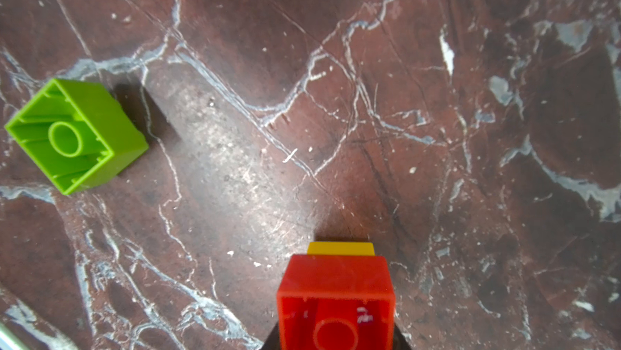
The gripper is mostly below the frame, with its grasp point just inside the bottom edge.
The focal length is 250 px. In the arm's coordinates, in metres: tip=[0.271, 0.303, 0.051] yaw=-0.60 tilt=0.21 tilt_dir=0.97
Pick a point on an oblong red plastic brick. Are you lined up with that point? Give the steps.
Oblong red plastic brick: at (332, 286)
Where the gripper would land: (335, 330)
Offset right in the image ≈ -0.001 m
Offset up in the image ≈ 0.032 m
Image right, in the arm's axes = (cos(yaw), sin(yaw)) = (cos(-0.60), sin(-0.60)) = (0.825, -0.565)
Image up, in the arm's axes = (-sin(yaw), cos(yaw)) = (0.565, 0.825)
Move = offset right * image right + offset up * image up = -0.001 * (0.825, -0.565) + 0.032 * (0.565, 0.825) = (0.017, 0.027) m
Goal = tip + move = (0.271, 0.303) + (0.017, 0.027) = (0.288, 0.330) m
Length of the move = sqrt(0.017^2 + 0.027^2) = 0.032 m
Lined up (within 0.02 m)? 0.032 >= 0.02, so no
